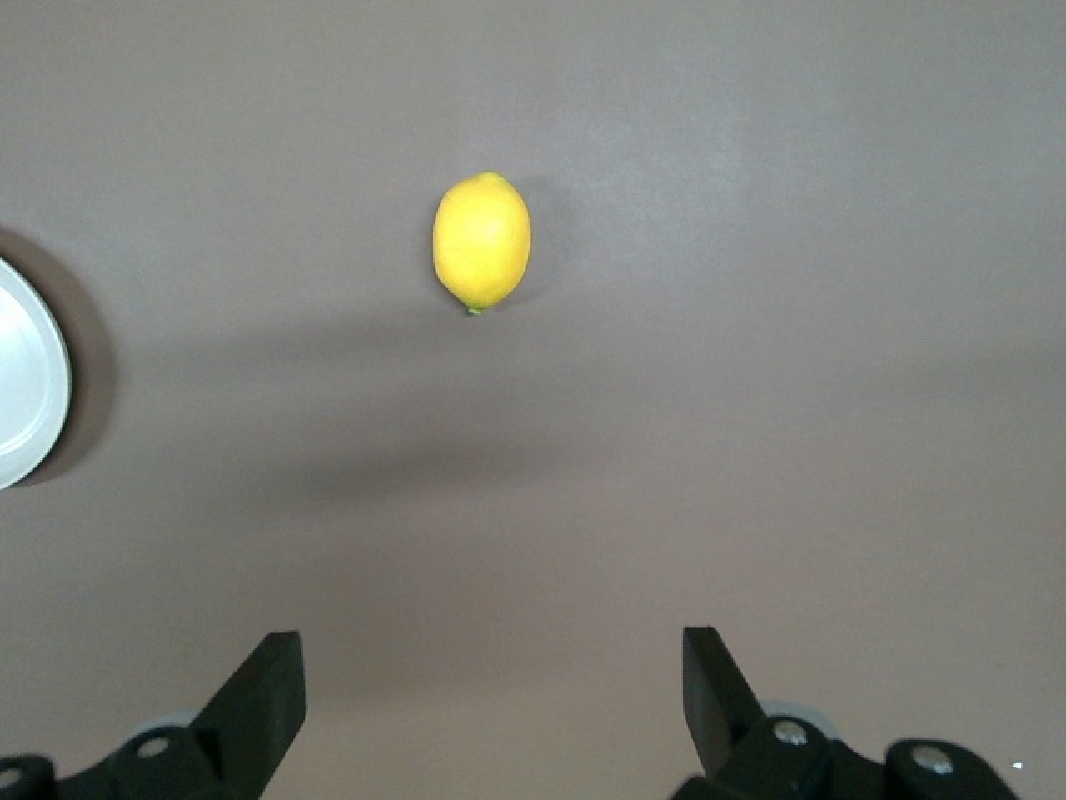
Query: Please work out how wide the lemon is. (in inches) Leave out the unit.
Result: 2.4
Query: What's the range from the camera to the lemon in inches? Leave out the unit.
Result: 15.8
